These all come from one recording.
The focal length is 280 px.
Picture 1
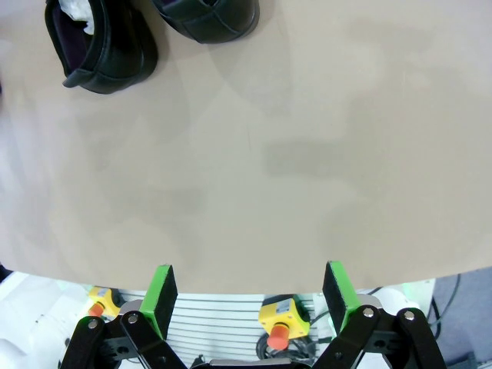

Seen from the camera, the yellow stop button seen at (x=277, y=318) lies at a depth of 47.8 cm.
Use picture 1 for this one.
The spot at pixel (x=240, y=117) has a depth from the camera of 26.2 cm.
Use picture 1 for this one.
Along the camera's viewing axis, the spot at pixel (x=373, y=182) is 25.5 cm out.
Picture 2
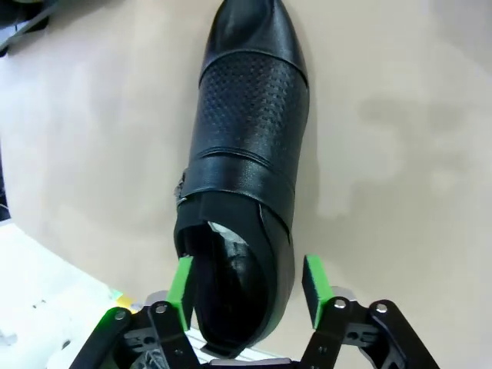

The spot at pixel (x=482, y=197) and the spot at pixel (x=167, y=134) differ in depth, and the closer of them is the spot at pixel (x=482, y=197).
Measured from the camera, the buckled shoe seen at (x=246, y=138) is 15.8 cm away.
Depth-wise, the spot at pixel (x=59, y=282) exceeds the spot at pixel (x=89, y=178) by 18.2 cm.
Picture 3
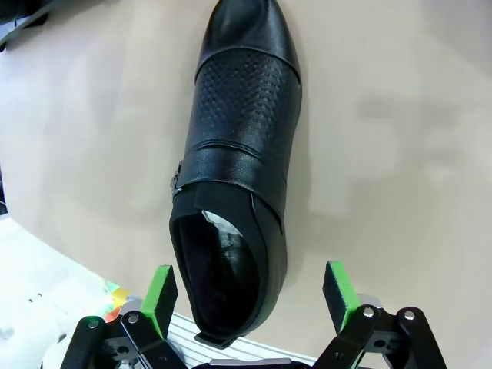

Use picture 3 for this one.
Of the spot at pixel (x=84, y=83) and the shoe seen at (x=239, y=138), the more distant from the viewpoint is the spot at pixel (x=84, y=83).
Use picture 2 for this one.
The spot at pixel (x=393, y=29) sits 16.2 cm from the camera.
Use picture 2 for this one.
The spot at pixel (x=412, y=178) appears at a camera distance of 18.3 cm.
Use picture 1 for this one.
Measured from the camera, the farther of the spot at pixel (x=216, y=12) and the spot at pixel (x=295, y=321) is the spot at pixel (x=295, y=321).
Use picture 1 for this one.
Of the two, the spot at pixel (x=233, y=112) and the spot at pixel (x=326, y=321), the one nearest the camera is the spot at pixel (x=233, y=112).
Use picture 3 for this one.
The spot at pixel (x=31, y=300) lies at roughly 43.9 cm from the camera.
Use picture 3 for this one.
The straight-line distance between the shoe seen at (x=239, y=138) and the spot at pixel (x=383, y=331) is 12.5 cm.
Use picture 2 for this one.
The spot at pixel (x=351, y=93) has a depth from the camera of 18.8 cm.
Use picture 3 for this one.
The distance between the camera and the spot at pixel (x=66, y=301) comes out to 48.9 cm.
